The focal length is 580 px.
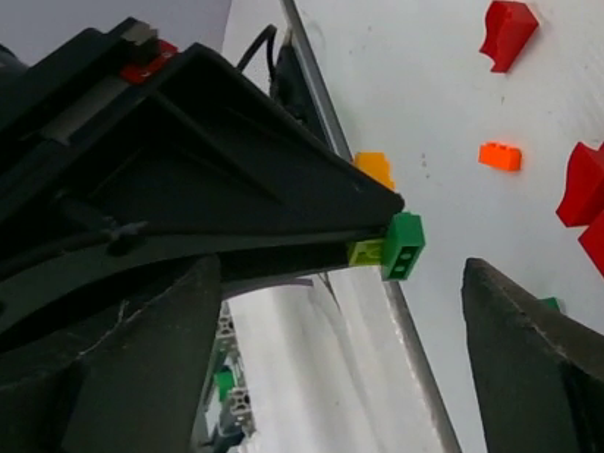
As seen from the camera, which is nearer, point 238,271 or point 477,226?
point 238,271

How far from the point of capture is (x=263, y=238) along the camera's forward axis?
16.4cm

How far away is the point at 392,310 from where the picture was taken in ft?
1.347

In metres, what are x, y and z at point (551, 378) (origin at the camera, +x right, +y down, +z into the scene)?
(0.033, 0.020, 0.075)

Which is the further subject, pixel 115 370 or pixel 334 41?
pixel 334 41

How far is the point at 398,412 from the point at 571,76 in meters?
0.270

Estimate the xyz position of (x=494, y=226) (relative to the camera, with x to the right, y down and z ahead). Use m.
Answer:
(0.103, 0.000, 0.299)

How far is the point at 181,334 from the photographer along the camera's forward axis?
0.119m

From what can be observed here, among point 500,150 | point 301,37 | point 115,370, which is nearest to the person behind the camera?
point 115,370

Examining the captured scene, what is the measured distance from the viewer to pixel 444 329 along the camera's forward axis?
35.6cm

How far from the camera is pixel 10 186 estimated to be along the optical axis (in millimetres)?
145

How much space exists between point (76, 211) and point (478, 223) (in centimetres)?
22.4

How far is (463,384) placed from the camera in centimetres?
34.2

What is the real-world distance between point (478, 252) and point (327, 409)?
33.5cm

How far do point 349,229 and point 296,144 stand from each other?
0.033 meters

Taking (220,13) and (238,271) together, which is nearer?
(238,271)

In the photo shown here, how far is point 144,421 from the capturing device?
101 millimetres

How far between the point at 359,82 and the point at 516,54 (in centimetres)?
18.1

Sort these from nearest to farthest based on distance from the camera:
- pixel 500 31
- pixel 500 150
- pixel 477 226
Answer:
1. pixel 500 31
2. pixel 500 150
3. pixel 477 226

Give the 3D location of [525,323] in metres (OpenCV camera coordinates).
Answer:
(0.037, 0.016, 0.093)

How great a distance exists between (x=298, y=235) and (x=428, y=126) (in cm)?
21.2

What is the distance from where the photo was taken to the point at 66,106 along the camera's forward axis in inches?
6.22

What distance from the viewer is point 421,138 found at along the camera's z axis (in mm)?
360
